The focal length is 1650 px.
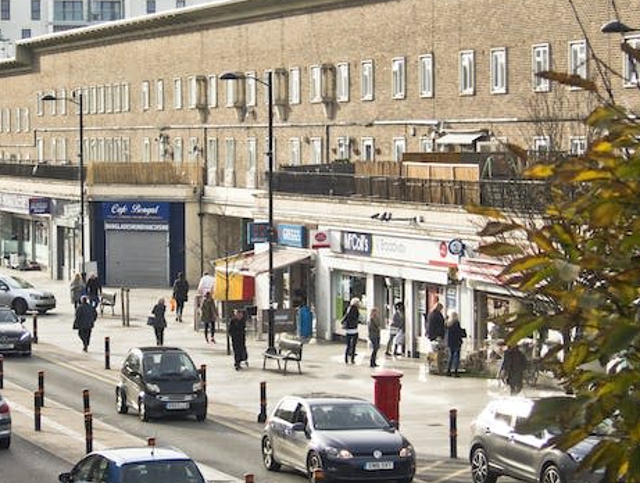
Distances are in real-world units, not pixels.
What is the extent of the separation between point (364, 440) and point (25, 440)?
31.3 feet

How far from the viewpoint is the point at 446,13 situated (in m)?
57.1

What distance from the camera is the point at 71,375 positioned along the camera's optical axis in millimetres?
46805

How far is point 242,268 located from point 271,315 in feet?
26.9

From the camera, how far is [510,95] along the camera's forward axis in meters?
53.0

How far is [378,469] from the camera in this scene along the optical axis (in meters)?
28.1

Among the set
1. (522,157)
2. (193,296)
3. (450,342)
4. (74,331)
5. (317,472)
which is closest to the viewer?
(522,157)

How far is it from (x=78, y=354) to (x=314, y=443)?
81.7 feet

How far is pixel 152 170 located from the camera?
7695 cm

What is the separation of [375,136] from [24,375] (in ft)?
66.7

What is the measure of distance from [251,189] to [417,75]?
14.8 meters

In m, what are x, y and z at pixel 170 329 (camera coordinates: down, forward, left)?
(3.18, 59.23, 5.40)

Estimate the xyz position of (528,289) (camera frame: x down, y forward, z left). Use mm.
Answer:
(209, 7228, -910)

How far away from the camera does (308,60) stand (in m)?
67.5

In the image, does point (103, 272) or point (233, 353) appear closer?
point (233, 353)

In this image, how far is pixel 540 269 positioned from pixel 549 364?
2.66ft

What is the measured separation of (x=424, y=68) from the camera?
192ft

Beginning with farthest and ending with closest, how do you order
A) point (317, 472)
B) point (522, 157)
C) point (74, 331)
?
1. point (74, 331)
2. point (317, 472)
3. point (522, 157)

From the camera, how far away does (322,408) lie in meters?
29.2

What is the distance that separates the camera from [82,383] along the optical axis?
4476 cm

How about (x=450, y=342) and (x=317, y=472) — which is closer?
(x=317, y=472)

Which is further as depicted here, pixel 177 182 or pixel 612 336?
pixel 177 182

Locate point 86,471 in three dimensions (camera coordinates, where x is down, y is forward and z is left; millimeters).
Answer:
(3348, 23941, 3397)
